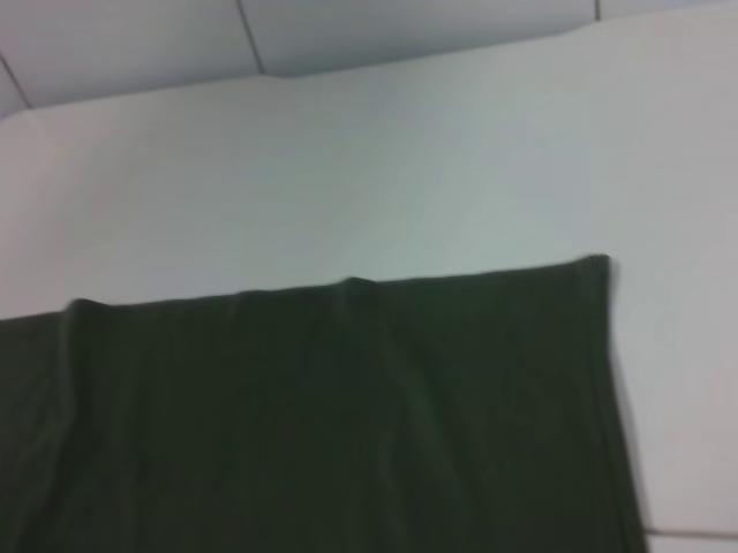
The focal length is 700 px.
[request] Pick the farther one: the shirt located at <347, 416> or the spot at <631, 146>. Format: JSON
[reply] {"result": "spot at <631, 146>"}
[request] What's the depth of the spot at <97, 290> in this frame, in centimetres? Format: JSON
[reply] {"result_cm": 56.8}
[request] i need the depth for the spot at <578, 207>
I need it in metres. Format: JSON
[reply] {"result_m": 0.504}
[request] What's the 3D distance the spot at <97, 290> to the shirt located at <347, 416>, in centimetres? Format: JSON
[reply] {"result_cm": 27.6}
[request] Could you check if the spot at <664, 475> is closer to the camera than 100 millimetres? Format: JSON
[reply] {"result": false}
